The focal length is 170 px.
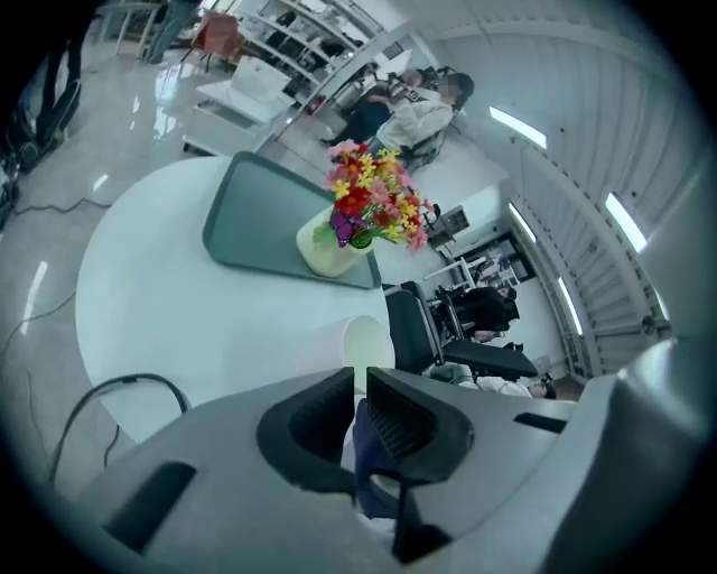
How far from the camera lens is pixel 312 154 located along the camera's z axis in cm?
179.4

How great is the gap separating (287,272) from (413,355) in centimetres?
65.3

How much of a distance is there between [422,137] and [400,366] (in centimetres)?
145.7

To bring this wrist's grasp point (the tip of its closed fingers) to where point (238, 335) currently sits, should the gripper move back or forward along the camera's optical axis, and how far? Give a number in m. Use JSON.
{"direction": "forward", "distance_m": 0.047}

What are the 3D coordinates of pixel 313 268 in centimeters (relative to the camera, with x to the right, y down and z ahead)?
(-6.9, -2.8, 25.4)

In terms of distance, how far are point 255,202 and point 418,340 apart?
0.719 m

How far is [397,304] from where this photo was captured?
0.791 meters

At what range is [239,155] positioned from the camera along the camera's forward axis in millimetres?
214

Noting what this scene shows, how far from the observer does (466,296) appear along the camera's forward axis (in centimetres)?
189.4

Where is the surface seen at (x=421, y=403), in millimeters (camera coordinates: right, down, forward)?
(28, 51, 63)

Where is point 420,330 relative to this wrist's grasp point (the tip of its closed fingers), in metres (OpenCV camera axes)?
(0.259, 0.133, 0.579)

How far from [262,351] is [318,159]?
242.1cm

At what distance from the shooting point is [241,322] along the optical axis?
0.165 m

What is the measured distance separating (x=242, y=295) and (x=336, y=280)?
0.490 ft

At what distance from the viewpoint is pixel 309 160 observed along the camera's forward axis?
1.692 m

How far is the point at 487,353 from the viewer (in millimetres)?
597

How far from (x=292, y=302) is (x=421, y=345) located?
0.609 meters

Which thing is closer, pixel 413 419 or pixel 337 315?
pixel 413 419

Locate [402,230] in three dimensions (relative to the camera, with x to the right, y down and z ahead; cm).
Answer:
(5.3, -6.7, 19.2)

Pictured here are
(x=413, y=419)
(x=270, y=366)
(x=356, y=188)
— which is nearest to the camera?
(x=413, y=419)

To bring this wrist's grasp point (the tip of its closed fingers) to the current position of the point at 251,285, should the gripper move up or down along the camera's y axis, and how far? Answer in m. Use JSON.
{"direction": "up", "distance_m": 0.055}

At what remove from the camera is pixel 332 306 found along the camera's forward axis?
0.901 feet

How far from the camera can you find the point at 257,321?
7.04 inches

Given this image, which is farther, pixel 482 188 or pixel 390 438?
pixel 482 188

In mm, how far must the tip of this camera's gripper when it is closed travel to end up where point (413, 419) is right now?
50

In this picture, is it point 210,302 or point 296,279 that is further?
point 296,279

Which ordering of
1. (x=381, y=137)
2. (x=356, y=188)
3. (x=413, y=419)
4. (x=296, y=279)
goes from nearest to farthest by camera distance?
(x=413, y=419), (x=356, y=188), (x=296, y=279), (x=381, y=137)
